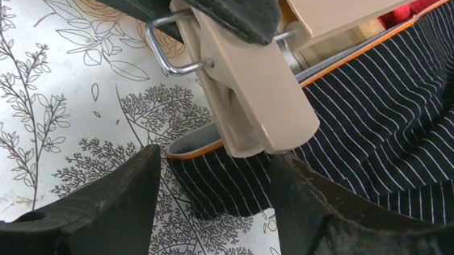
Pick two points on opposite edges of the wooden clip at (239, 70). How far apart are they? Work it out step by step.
True size ≈ 2.7 cm
Opposite edges: (206, 96), (275, 44)
Size in pixels = sqrt((275 - 206)^2 + (96 - 44)^2) = 86 px
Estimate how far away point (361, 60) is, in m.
0.175
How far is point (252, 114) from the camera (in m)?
0.098
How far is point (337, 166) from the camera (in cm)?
16.7
